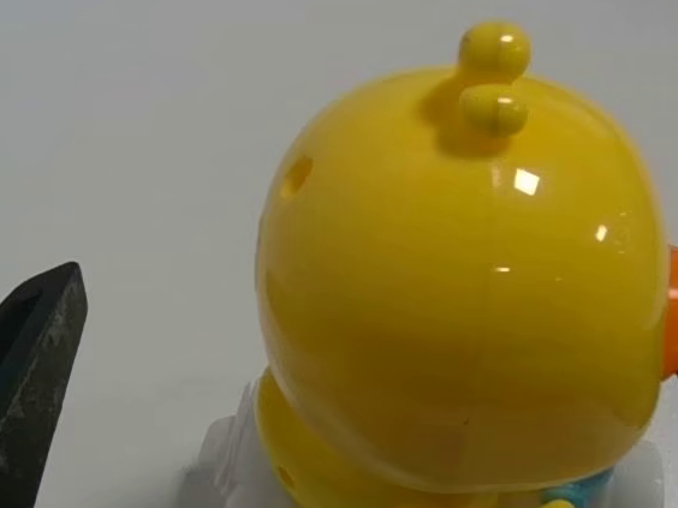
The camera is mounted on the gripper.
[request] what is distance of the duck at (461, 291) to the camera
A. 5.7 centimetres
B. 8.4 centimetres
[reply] B
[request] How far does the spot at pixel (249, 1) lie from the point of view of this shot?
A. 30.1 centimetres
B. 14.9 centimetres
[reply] A
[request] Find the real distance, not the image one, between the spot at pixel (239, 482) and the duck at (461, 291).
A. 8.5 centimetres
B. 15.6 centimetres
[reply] A
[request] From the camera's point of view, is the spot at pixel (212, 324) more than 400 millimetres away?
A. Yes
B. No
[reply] B
